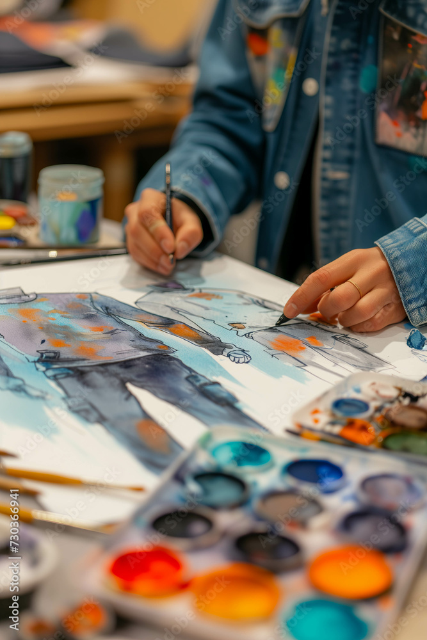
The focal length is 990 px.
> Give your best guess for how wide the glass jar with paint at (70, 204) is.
3 inches.
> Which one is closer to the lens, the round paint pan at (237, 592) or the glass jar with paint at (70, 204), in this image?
The round paint pan.
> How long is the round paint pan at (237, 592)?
2 inches.
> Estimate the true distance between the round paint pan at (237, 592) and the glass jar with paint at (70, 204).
20 inches.
